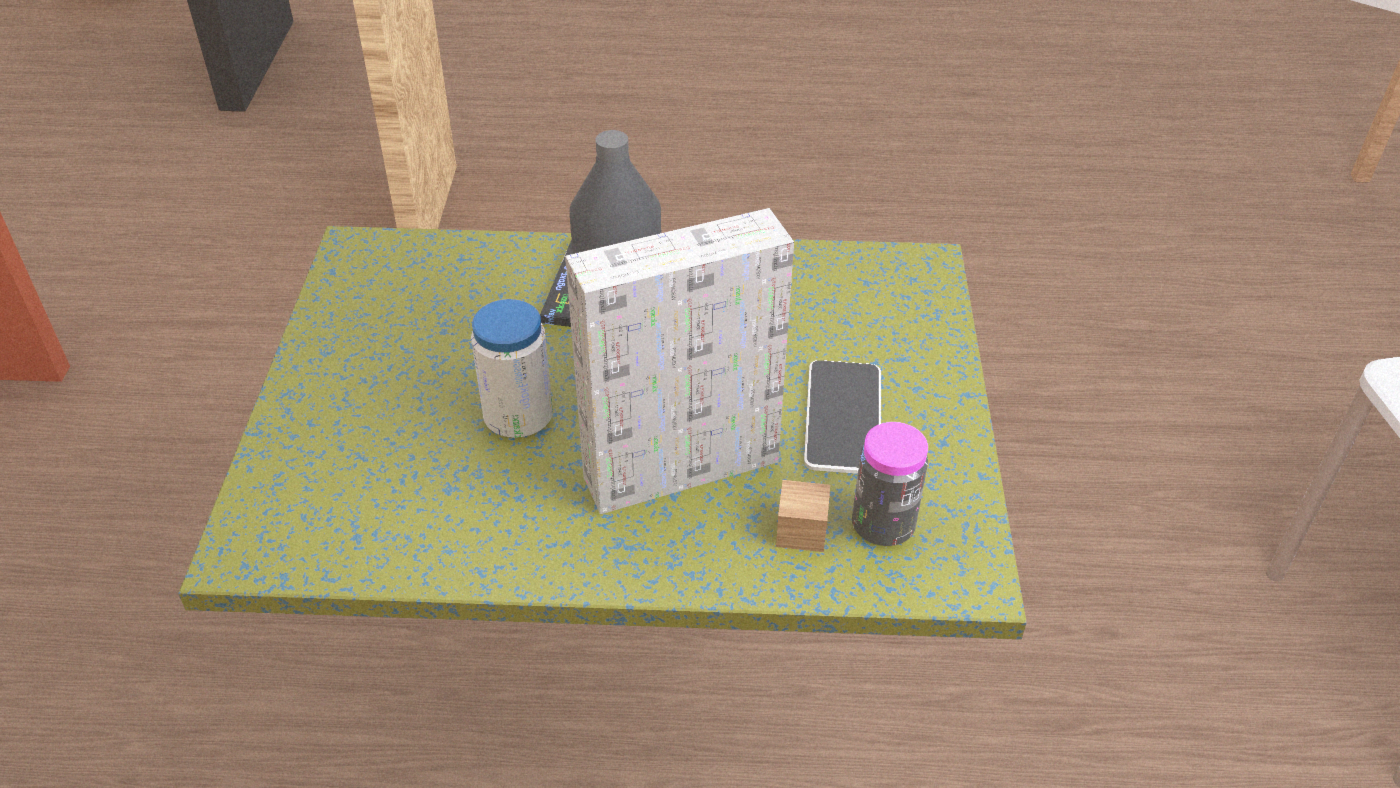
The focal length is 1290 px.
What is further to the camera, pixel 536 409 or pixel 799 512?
pixel 536 409

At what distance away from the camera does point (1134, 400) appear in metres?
2.436

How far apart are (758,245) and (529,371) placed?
11.54 inches

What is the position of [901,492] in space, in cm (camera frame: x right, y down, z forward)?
(18.5, 9.0, 118.4)

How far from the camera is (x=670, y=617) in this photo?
1.199 metres

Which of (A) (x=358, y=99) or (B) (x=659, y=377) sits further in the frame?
(A) (x=358, y=99)

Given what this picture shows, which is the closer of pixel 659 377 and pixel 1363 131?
pixel 659 377

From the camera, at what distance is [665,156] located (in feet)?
9.871

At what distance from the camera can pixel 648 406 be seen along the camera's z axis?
119.4 centimetres

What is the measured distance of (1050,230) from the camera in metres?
2.815

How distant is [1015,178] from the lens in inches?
116.34

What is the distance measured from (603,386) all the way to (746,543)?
220 mm

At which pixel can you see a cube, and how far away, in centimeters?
(803, 515), 121.2 centimeters

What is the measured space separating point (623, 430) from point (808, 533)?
20.0cm

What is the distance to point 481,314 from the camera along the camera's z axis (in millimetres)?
1279

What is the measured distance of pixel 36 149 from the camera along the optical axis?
301.1 centimetres

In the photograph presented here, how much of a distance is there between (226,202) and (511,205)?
632 millimetres

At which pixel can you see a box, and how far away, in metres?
[680,356], 1.166 metres

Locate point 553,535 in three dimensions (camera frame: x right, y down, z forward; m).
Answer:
(-0.142, 0.137, 1.252)
